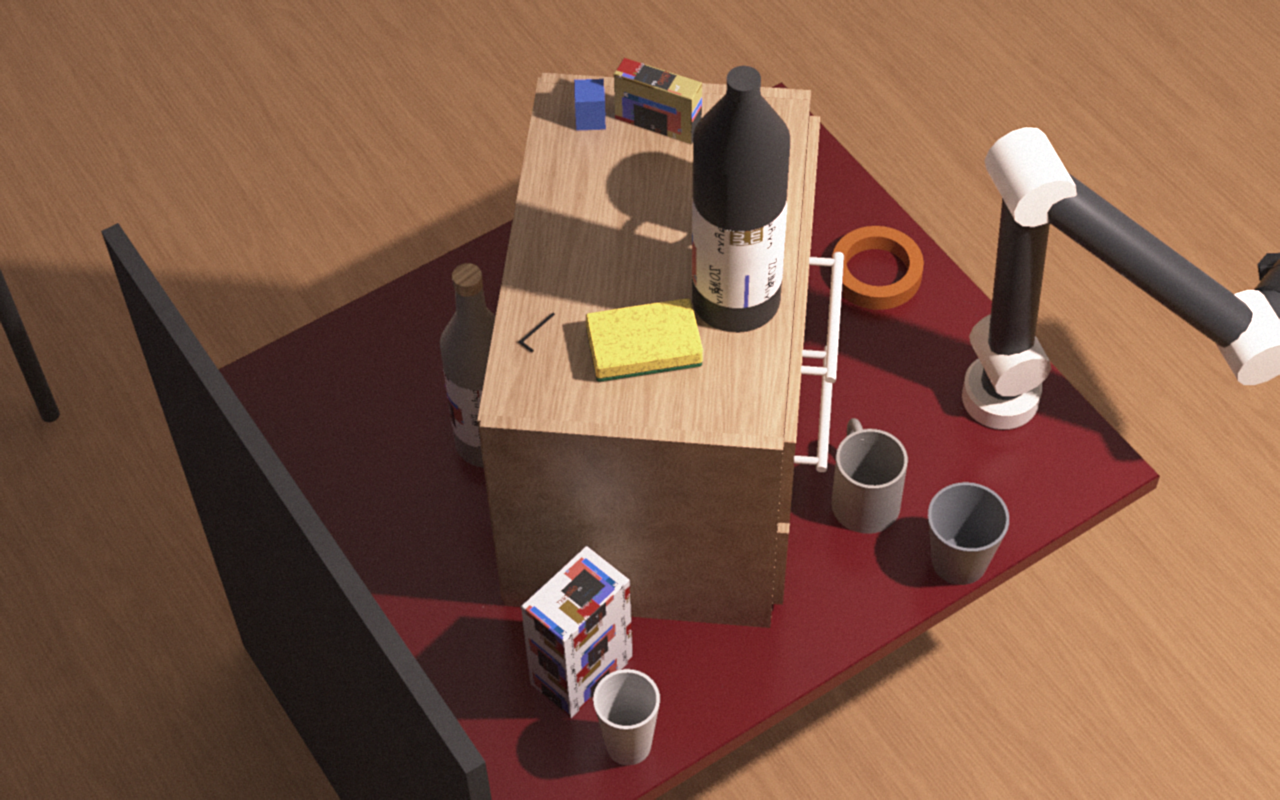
Question: Estimate the distance from the camera to the cup at <965, 531>. In feet, please. Return JSON.
Answer: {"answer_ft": 7.7}

Question: Depth reading at the box at <657, 100>, in feet? Return JSON.
Answer: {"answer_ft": 7.3}

Question: What's the as-the-crow-flies distance from the cup at <965, 531> to point <475, 345>, in feet? Return JSON.
Answer: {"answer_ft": 1.9}

